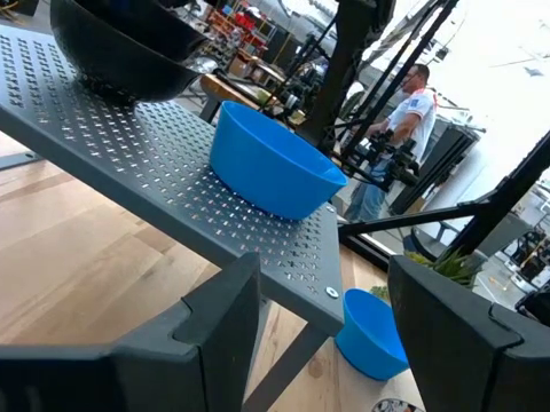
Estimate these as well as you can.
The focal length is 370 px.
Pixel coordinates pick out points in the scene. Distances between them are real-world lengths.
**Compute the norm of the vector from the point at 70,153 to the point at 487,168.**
Roughly 157.8 inches in a straight line.

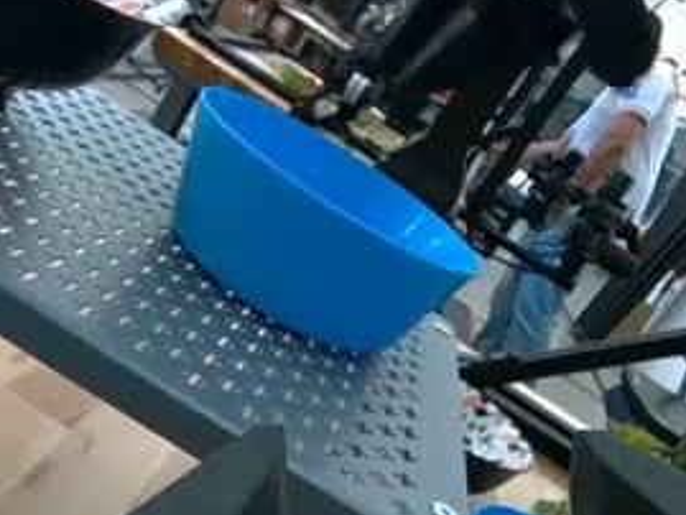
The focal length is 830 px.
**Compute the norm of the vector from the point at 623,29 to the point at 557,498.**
Roughly 19.1 inches in a straight line.

